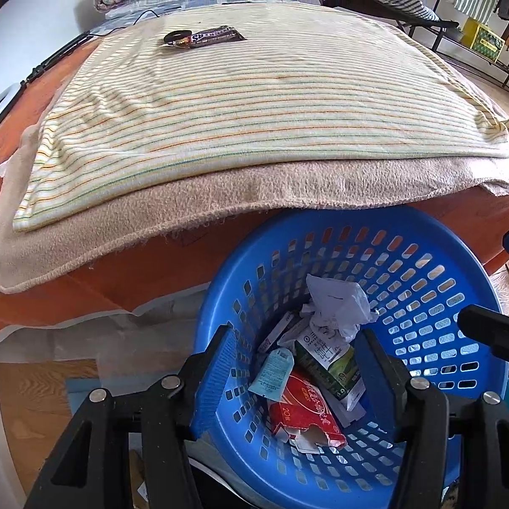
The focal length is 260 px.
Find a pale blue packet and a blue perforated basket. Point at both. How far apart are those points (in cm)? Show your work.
Pale blue packet: at (270, 381), depth: about 27.8 cm
Blue perforated basket: at (415, 271), depth: about 25.1 cm
Gap across the image: about 20.0 cm
Depth gap = 27.8 - 25.1 = 2.7 cm
Straight-line distance = sqrt(gap across the image^2 + depth gap^2) = sqrt(20.0^2 + 2.7^2) = 20.2 cm
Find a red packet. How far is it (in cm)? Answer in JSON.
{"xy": [302, 419], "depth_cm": 24.0}
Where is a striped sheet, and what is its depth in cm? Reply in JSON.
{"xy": [319, 82], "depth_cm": 17.3}
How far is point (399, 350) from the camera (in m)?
0.33
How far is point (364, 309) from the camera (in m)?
0.30
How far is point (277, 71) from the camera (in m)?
0.17
